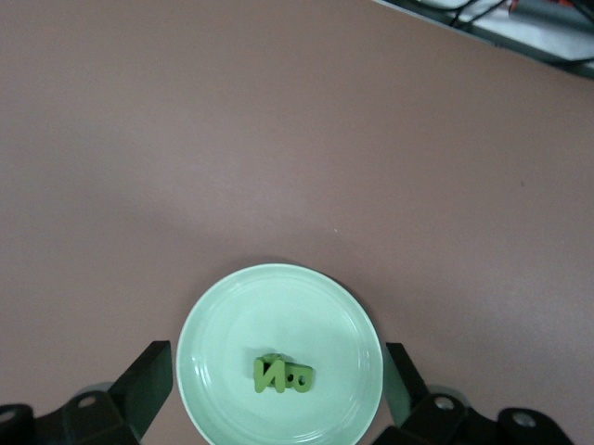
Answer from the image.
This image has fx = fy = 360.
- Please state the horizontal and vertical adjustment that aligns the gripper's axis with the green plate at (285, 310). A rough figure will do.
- Left 5 mm, then down 40 mm.
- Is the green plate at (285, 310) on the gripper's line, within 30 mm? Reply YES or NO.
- NO
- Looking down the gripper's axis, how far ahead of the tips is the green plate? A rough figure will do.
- About 198 mm.
